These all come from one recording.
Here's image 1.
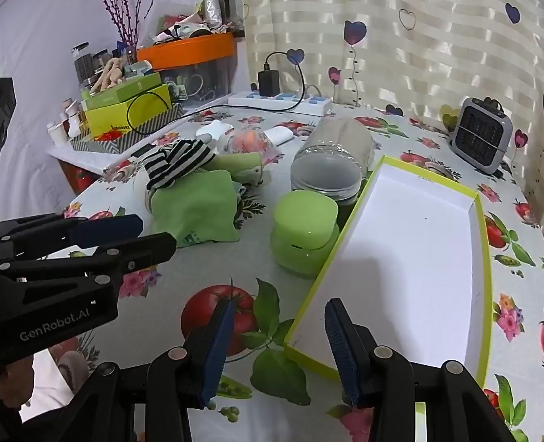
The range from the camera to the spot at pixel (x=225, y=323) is 95 mm.
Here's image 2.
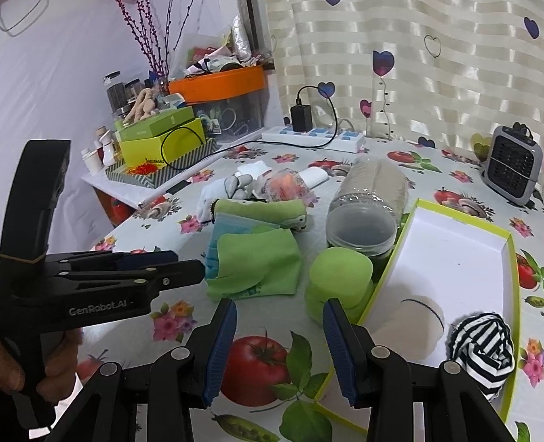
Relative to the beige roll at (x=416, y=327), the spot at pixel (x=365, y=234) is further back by 74 mm.
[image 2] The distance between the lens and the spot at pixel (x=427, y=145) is 514 mm.
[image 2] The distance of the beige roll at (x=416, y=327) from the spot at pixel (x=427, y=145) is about 544 mm.
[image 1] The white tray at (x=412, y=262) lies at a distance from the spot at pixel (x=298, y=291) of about 117 mm.
